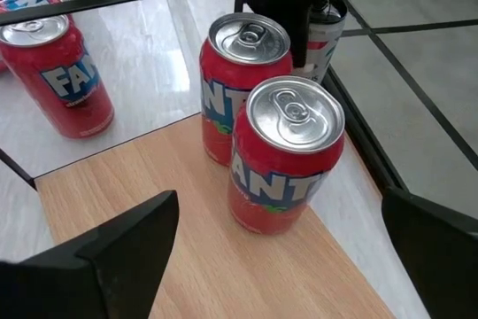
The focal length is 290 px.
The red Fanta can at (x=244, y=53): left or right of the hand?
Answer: left
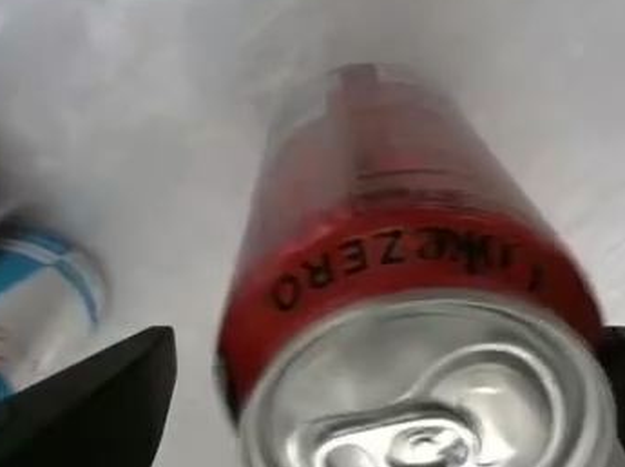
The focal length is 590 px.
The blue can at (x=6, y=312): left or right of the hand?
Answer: left
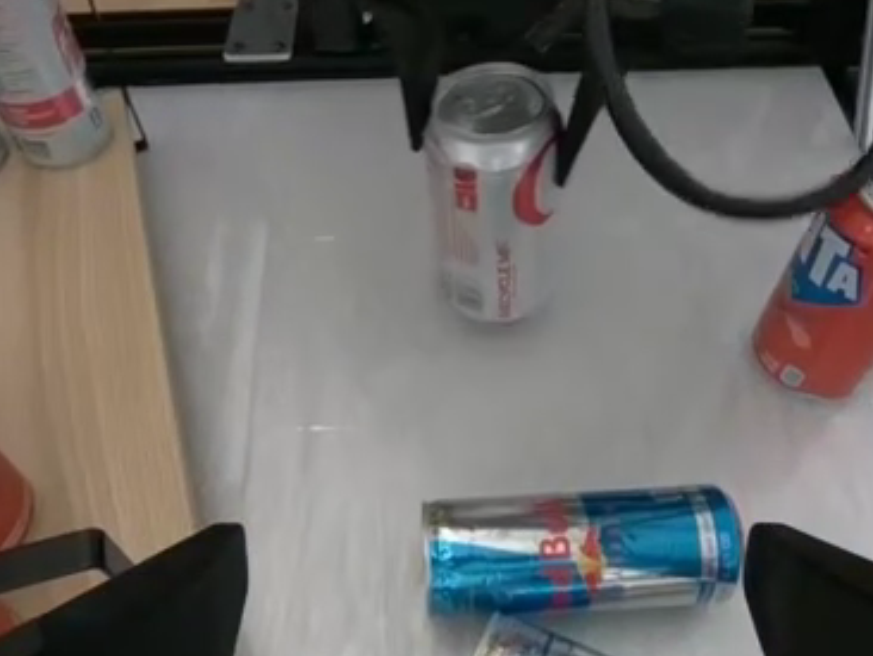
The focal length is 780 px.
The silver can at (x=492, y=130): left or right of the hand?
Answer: right
